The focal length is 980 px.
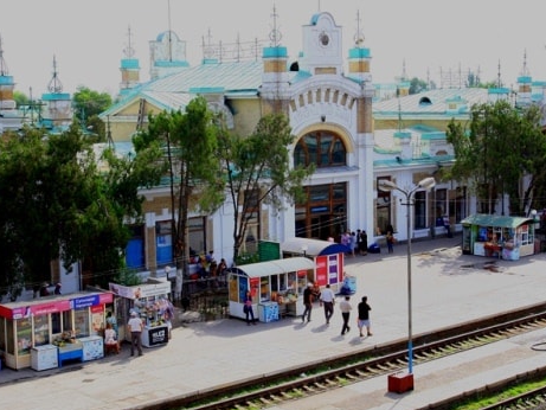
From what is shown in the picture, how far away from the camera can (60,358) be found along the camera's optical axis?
1007 inches

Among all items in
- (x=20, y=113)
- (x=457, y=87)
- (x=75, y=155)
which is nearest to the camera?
(x=75, y=155)

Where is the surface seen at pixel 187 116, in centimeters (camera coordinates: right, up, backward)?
(-282, 292, -3243)

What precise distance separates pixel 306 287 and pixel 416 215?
59.8 ft

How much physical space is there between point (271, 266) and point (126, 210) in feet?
16.2

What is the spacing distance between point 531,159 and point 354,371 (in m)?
24.5

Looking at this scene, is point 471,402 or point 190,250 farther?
point 190,250

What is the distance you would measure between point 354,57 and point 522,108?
44.1 feet

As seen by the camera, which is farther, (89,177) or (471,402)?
(89,177)

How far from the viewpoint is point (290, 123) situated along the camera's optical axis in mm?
41004

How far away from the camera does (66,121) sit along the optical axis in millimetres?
33605

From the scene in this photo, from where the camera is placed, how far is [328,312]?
99.1ft

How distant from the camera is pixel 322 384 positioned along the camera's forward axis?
950 inches

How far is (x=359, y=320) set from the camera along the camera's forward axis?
93.3ft

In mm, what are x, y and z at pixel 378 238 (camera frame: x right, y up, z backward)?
(4914, -1574, -45733)

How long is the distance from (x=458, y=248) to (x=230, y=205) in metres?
12.5

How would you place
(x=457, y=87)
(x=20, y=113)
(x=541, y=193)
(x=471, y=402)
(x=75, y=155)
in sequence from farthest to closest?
(x=457, y=87)
(x=541, y=193)
(x=20, y=113)
(x=75, y=155)
(x=471, y=402)

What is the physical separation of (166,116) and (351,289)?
8.79m

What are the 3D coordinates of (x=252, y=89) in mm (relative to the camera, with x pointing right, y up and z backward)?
(-845, 4844, -41126)

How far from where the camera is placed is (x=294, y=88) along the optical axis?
40.8 metres

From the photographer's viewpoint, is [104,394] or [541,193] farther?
[541,193]

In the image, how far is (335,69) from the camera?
42137 mm

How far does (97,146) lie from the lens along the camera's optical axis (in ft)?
136
